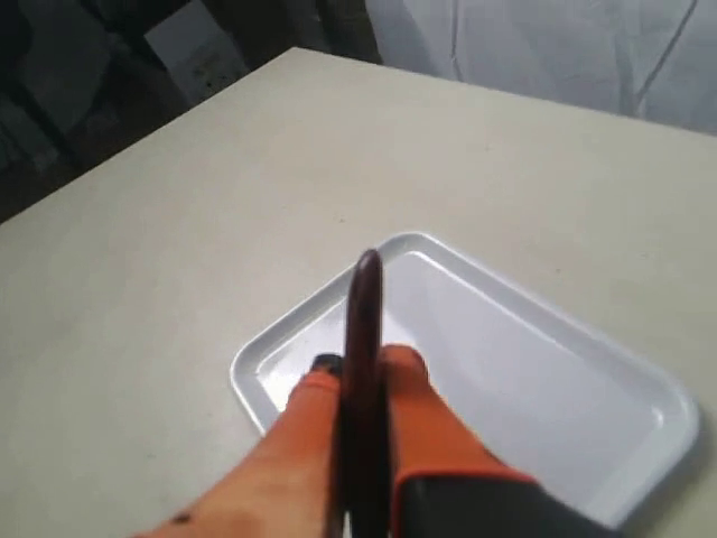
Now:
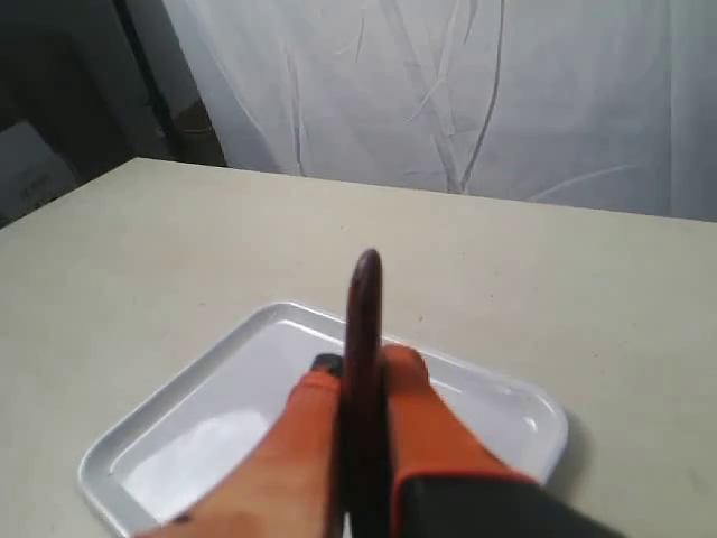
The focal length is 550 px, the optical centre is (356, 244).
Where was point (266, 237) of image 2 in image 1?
[408, 152]
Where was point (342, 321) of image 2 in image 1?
[472, 262]
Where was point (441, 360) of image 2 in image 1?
[570, 325]
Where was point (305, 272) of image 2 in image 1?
[442, 199]
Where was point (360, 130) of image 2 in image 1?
[525, 23]
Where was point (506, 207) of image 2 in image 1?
[687, 142]
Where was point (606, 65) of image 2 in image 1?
out of view
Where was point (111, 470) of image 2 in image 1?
[257, 370]
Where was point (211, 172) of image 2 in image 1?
[364, 69]
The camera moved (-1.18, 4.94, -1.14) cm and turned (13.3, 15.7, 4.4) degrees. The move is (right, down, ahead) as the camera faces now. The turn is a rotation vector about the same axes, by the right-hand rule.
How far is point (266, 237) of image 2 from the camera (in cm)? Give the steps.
In image 1: (408, 152)
Lens distortion: small
Corrected for the turn = (408, 152) rotated by (-13.3, -15.7, -4.4) degrees = (253, 283)
Disparity in y = 283 - 237 = 46 px
Pixels from centre = 283 - 244 = 39 px
Depth = (focal length * move down - pixels from centre * move ahead) / disparity = (550 * 4.94 - 39 * (-1.14)) / 46 = (2717 - (-44.46)) / 46 = 2761.46 / 46 = 60.0 cm
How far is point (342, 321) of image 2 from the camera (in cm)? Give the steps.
In image 1: (472, 262)
Lens distortion: small
Corrected for the turn = (472, 262) rotated by (-13.3, -15.7, -4.4) degrees = (326, 389)
Disparity in y = 389 - 321 = 68 px
Pixels from centre = 389 - 244 = 145 px
Depth = (focal length * move down - pixels from centre * move ahead) / disparity = (550 * 4.94 - 145 * (-1.14)) / 68 = (2717 - (-165.3)) / 68 = 2882.3 / 68 = 42.4 cm
